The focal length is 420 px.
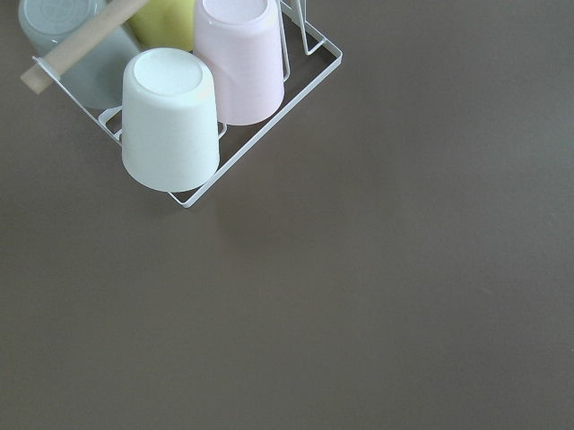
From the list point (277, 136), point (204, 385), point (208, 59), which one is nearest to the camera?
point (208, 59)

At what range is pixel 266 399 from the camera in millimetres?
339

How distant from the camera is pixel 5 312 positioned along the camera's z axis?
35.8 centimetres

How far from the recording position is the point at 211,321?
0.35m

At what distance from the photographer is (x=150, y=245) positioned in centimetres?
36.4

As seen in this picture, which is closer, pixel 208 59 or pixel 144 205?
pixel 208 59

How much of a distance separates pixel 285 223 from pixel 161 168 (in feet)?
0.41

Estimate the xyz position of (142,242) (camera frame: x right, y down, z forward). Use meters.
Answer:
(-0.127, 0.022, 0.364)

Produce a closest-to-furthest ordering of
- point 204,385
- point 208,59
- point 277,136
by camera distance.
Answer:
1. point 208,59
2. point 204,385
3. point 277,136

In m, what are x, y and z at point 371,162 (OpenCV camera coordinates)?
(0.075, -0.049, 0.371)

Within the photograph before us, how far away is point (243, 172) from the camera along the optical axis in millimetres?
372

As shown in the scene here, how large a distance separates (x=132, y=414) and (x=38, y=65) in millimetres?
269

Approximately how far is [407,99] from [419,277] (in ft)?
0.53

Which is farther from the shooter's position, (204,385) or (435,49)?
(435,49)

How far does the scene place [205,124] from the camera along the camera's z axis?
26.3 centimetres

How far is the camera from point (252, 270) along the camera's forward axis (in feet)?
1.17

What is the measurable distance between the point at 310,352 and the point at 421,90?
0.25 m

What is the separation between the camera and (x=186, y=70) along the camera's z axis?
0.816 feet

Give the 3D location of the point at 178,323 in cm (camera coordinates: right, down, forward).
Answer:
(-9.2, 9.0, 35.2)

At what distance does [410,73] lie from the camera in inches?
15.15

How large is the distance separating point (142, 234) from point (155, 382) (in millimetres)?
125

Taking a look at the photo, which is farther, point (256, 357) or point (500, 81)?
point (500, 81)

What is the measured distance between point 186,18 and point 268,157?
0.13m
